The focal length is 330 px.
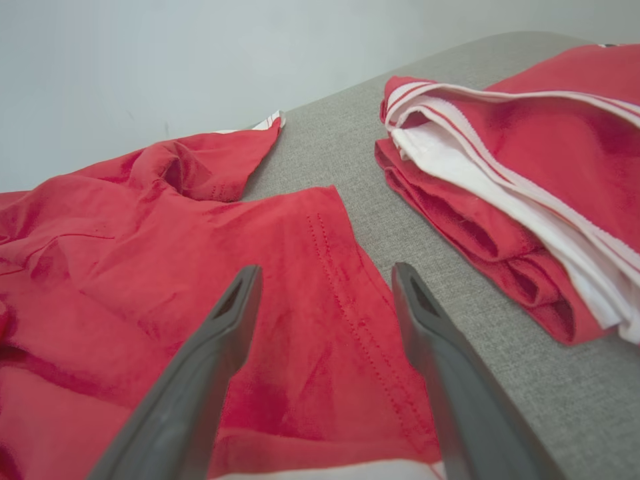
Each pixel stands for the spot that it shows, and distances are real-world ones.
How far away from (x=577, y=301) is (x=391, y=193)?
0.342ft

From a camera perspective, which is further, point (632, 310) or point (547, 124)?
point (547, 124)

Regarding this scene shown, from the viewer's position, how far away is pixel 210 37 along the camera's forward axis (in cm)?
47.3

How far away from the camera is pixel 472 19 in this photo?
504 millimetres

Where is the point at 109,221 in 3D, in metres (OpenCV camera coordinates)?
(-0.138, -0.012, 0.222)

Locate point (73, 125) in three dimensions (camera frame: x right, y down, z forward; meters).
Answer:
(-0.364, -0.168, 0.505)

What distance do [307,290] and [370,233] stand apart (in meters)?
0.047

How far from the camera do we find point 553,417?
90 mm

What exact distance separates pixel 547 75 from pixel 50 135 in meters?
0.623

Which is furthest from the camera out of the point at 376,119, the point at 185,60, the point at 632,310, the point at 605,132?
the point at 185,60

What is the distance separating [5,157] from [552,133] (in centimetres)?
69.3

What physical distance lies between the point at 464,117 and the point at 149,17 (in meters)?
0.474

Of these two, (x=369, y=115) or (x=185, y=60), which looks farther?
(x=185, y=60)

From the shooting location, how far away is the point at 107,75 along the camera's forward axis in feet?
1.569

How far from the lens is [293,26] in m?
0.480

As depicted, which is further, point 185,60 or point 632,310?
point 185,60

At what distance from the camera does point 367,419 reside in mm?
103

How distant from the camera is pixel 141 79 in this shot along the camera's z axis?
1.598ft

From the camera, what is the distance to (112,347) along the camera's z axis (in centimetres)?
15.5

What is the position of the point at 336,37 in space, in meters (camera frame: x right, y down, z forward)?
(0.025, -0.295, 0.495)

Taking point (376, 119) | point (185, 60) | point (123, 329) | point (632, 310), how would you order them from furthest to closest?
1. point (185, 60)
2. point (376, 119)
3. point (123, 329)
4. point (632, 310)

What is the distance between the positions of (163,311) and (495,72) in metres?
0.325

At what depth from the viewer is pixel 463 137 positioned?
14.8 cm
